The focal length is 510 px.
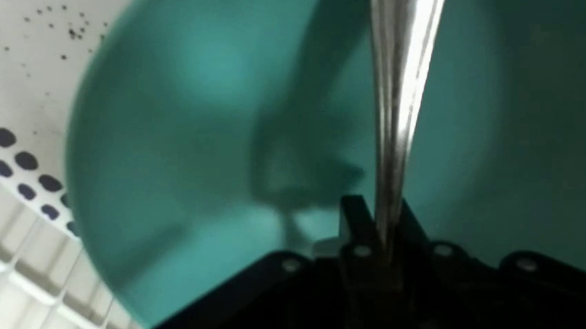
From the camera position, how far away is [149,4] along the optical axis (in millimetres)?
88

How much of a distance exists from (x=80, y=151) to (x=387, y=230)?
0.090 m

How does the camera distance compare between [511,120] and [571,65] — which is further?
[511,120]

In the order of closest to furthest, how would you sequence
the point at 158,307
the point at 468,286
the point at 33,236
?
the point at 468,286, the point at 158,307, the point at 33,236

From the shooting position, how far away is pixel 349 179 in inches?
7.07

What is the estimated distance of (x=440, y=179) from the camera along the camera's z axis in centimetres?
18.0

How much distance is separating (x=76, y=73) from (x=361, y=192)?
0.109 meters

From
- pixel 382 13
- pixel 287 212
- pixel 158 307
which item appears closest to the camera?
pixel 382 13

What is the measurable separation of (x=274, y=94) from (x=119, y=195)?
0.179ft

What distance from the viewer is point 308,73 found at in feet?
0.496

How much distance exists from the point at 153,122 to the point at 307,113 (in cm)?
5.5

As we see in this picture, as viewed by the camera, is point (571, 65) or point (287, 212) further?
point (287, 212)

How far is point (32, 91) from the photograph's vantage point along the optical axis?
0.592ft

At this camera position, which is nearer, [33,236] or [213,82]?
[213,82]

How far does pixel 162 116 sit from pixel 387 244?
7.6 cm

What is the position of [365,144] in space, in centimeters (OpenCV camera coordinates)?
(2.4, -0.7, 17.1)

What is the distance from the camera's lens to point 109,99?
0.337ft

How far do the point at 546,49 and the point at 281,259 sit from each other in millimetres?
89

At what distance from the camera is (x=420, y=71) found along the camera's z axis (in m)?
0.133

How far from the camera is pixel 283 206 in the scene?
0.181 metres

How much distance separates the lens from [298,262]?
12.0 centimetres

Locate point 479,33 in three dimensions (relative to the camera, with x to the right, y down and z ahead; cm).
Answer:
(5.1, -3.6, 14.0)

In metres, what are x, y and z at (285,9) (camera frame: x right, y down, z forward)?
(-0.002, -0.039, 0.129)
